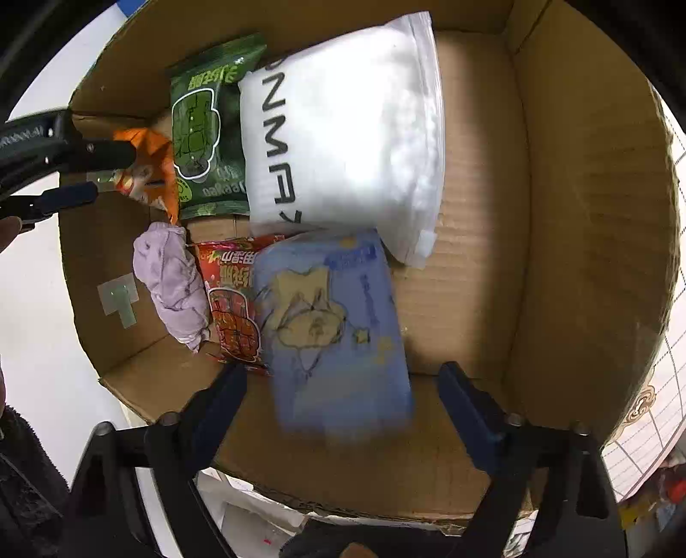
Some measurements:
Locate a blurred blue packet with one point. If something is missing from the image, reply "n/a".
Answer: [338, 326]
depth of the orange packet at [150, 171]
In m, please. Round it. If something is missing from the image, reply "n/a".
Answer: roughly 0.13 meters
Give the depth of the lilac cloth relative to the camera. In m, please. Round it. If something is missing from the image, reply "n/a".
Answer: roughly 0.15 meters
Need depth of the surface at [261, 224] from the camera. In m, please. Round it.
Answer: roughly 0.12 meters
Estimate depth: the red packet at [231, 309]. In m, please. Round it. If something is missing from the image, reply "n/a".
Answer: roughly 0.15 meters
